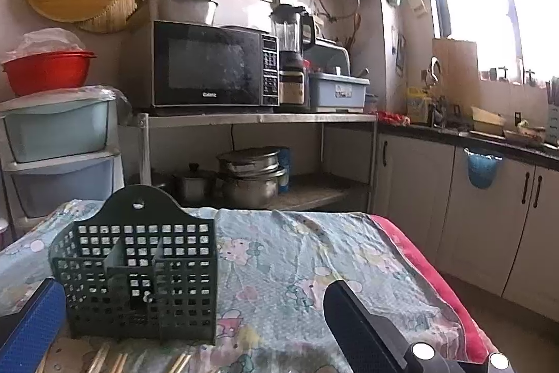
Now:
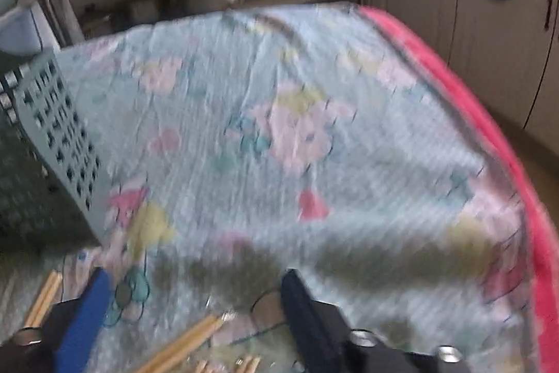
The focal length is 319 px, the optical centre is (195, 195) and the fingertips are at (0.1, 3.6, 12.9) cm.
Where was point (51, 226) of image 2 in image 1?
[185, 326]
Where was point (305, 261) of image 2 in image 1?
[339, 354]
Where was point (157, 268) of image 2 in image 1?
[258, 355]
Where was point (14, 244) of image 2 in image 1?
[143, 333]
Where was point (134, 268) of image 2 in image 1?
[244, 355]
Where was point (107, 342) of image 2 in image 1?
out of view
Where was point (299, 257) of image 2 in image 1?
[336, 352]
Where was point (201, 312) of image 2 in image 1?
out of view
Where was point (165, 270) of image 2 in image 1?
[264, 356]
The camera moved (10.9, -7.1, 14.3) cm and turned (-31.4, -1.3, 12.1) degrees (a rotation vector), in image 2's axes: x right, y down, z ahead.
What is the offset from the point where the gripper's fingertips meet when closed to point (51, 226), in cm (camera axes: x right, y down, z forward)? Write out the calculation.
In image 1: (185, 326)
Lens distortion: too large to triangulate
Estimated depth ≈ 20.6 cm
Right of the camera ≈ -10.1 cm
Down from the camera ≈ 2.2 cm
Offset = (right, down, depth) - fingertips = (-10.1, 2.2, 20.6) - (0.1, 3.6, 12.9) = (-10.2, -1.4, 7.7) cm
Would the fingertips close on that exact spot? no
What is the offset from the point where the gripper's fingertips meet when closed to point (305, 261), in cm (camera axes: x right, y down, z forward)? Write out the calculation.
In image 1: (339, 354)
Lens distortion: too large to triangulate
Estimated depth ≈ 16.2 cm
Right of the camera ≈ 5.9 cm
Down from the camera ≈ 3.6 cm
Offset = (right, down, depth) - fingertips = (5.9, 3.6, 16.2) - (0.1, 3.6, 12.9) = (5.8, 0.0, 3.3) cm
Would the fingertips close on that exact spot? no
